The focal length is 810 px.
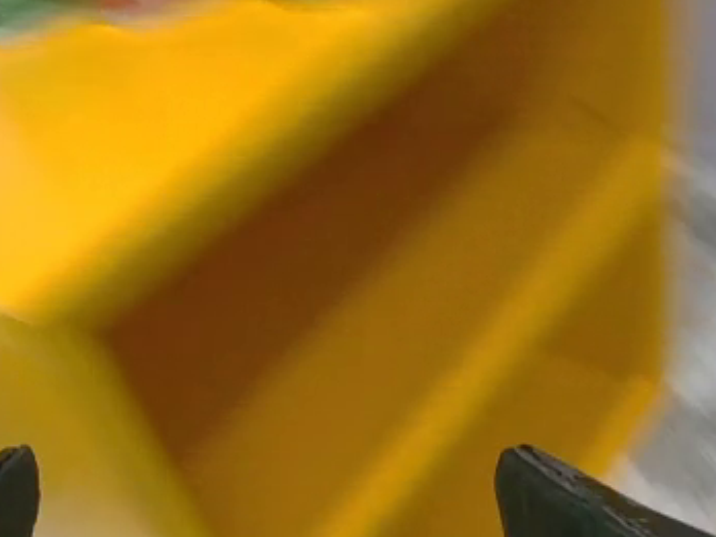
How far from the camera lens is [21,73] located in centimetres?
29.3

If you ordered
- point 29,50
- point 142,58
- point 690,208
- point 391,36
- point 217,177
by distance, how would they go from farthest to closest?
point 690,208 > point 29,50 > point 142,58 > point 391,36 > point 217,177

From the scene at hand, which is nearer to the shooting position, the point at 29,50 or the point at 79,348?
the point at 79,348

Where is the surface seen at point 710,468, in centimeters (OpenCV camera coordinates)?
(21.5, 12.3, 50.4)

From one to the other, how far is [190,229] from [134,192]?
0.02 metres

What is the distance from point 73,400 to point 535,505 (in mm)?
105

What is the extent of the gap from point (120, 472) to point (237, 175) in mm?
79

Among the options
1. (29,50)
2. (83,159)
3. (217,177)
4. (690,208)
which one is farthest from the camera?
(690,208)

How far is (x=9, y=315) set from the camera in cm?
16.7

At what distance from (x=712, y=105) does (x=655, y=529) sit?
720mm

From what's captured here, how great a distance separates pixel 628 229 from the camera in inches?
18.01

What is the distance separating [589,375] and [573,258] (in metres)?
0.19

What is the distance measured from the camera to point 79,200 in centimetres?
19.7

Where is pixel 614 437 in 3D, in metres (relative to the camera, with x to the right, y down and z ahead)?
(0.164, 0.109, 0.528)

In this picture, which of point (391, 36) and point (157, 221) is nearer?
point (157, 221)

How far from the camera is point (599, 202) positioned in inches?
16.73

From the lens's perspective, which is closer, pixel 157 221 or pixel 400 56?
pixel 157 221

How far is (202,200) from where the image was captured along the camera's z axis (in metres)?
0.19

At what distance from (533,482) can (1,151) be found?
0.18 m

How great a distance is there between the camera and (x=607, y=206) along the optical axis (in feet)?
1.39

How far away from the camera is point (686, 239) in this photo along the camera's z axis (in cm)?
68.2

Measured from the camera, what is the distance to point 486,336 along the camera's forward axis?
14.18 inches

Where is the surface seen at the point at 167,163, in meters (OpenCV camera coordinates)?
(-0.048, -0.026, 0.202)
